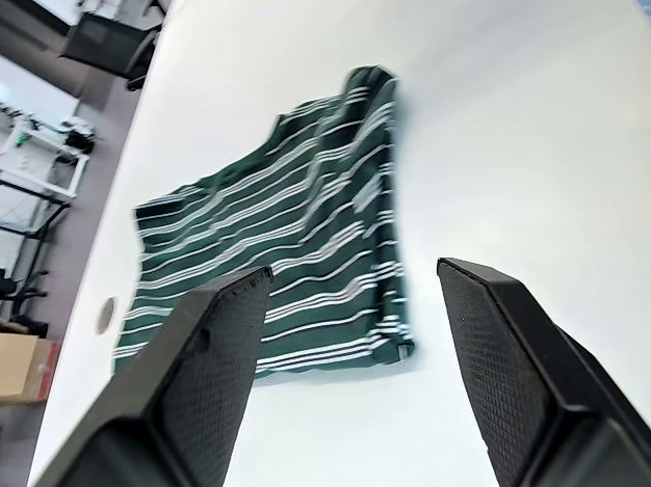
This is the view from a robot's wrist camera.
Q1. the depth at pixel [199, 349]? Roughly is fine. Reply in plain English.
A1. Pixel [199, 349] has a depth from the camera of 6 cm.

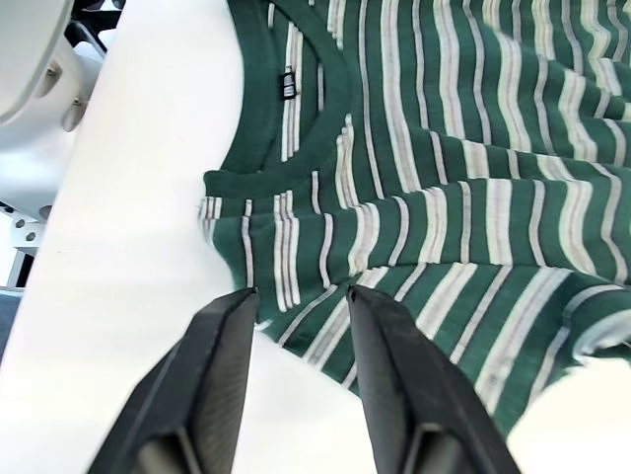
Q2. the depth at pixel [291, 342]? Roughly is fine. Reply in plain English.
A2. Pixel [291, 342] has a depth from the camera of 15 cm.

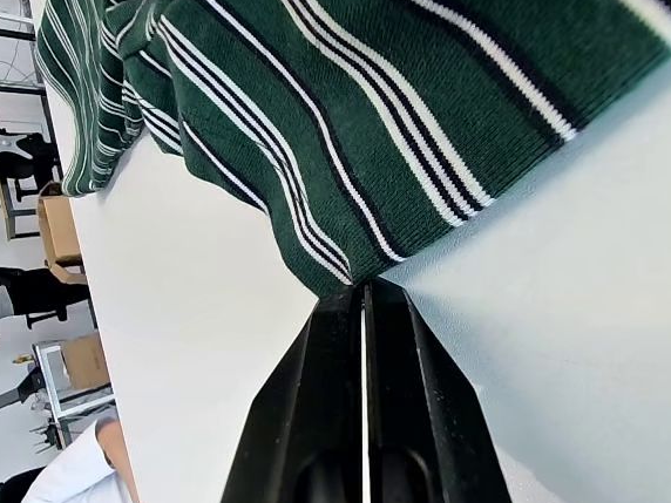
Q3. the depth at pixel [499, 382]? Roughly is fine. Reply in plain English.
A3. Pixel [499, 382] has a depth from the camera of 8 cm.

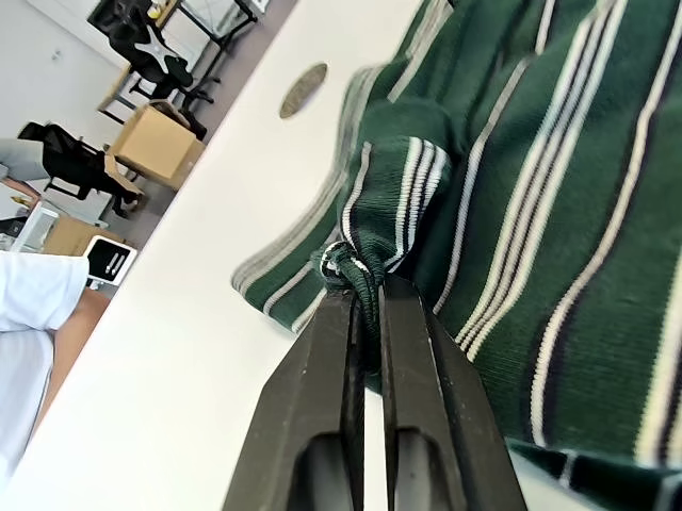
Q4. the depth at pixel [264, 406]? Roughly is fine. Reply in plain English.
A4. Pixel [264, 406] has a depth from the camera of 6 cm.

